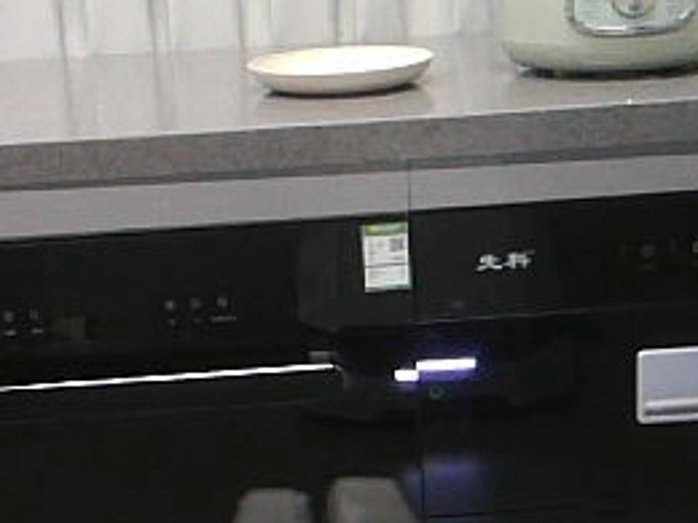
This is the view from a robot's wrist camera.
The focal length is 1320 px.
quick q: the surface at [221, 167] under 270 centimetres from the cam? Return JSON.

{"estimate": true}

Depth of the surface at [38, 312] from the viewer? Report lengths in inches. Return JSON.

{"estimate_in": 49.2}

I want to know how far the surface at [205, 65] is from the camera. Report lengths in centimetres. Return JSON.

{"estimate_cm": 162.0}

